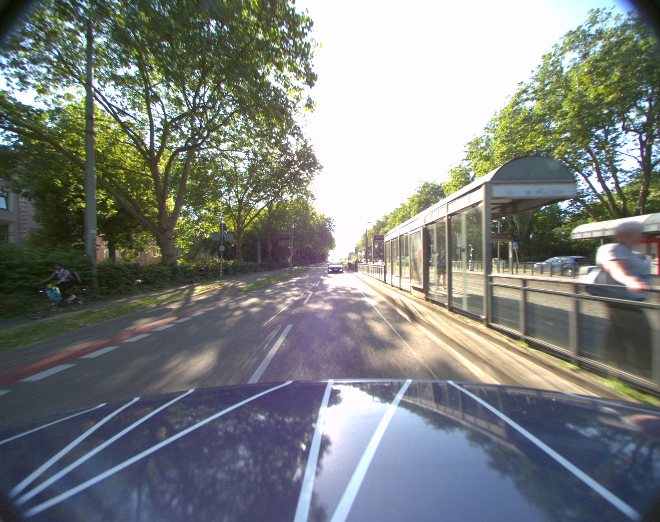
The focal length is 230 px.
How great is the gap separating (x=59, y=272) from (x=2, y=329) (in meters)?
1.81

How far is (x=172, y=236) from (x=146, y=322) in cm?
913

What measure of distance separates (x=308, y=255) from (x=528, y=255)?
59483 millimetres

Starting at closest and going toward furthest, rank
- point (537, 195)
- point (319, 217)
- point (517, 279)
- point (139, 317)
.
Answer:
point (537, 195) → point (139, 317) → point (517, 279) → point (319, 217)

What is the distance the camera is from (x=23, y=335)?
5454 millimetres

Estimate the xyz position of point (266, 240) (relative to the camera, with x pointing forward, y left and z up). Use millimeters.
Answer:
(36136, 10033, 3613)

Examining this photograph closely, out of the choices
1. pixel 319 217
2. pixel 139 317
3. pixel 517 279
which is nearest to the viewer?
pixel 139 317

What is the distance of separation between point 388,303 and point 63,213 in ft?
83.6

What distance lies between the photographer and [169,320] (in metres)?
7.06

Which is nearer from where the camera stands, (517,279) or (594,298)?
(594,298)

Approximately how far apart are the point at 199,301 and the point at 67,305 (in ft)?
12.4

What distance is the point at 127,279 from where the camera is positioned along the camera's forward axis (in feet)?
34.6

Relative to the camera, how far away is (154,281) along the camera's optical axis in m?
12.3

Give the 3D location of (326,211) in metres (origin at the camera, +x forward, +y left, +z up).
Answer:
(67.35, 1.47, 15.01)

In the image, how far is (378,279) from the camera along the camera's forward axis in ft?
50.1

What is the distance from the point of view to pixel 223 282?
17.0 meters

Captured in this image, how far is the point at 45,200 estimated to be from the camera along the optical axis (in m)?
17.4

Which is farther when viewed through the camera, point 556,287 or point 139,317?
point 556,287

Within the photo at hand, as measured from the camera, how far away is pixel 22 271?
275 inches

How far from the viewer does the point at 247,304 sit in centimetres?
930

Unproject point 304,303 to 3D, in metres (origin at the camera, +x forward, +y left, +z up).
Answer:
(9.07, 1.03, -1.57)

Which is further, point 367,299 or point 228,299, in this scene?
point 228,299

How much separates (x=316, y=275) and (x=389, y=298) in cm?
1622
